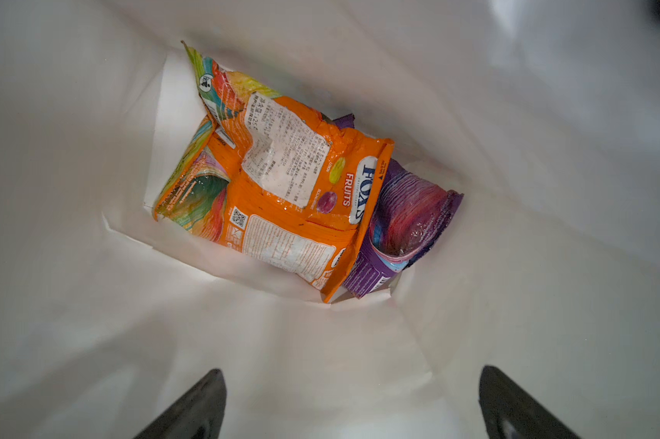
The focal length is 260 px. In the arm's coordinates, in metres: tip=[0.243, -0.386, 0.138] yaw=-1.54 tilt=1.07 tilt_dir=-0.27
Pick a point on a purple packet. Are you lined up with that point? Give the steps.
Purple packet: pixel (412, 217)
Spot straight below the gripper: (272, 378)
Error right in the image ≈ 0.071 m
Error up in the image ≈ 0.101 m
Image right, in the arm's axes = (cos(yaw), sin(yaw)) = (cos(-1.54), sin(-1.54)) = (0.031, -1.000)
Image up, in the arm's axes = (-sin(yaw), cos(yaw)) = (1.000, 0.031)
Move = error right * image right + error up * image up = 0.071 * (0.031, -1.000) + 0.101 * (1.000, 0.031) = (0.103, -0.068) m
Goal = tip + move = (0.243, -0.386) + (0.103, -0.068) = (0.346, -0.454) m
Distance to move = sqrt(0.103^2 + (-0.068)^2) = 0.123 m
Lined up (within 0.02 m)? 0.123 >= 0.02, so no
